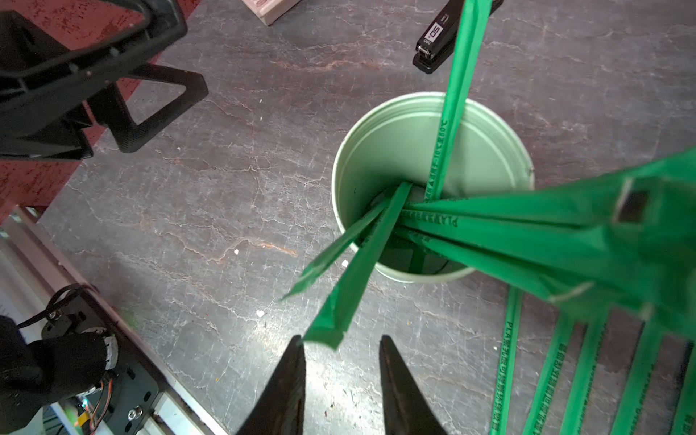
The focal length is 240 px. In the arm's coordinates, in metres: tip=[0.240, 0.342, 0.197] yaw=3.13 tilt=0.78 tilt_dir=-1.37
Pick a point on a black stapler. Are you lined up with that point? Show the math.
Black stapler: at (436, 42)
Where the gripper would land if lowered straight down: (379, 314)
Offset right in the picture ≈ 0.082 m
Offset up in the picture ≈ 0.291 m
Picture right, in the arm's axes = (cos(yaw), sin(yaw)) = (cos(3.13), sin(3.13)) = (-1.000, 0.012)
Picture up, in the arm's axes = (-sin(yaw), cos(yaw)) = (-0.012, -1.000)
Move = offset right × picture right + offset up × picture up = 0.082 × (-1.000, 0.012) + 0.291 × (-0.012, -1.000) = (-0.085, -0.290) m
Target = tip + move = (0.240, 0.342) + (-0.085, -0.290) = (0.155, 0.052) m
Distance to move = √((-0.085)² + (-0.290)²) = 0.302 m
Lined up (within 0.02 m)? 0.302 ≥ 0.02, so no
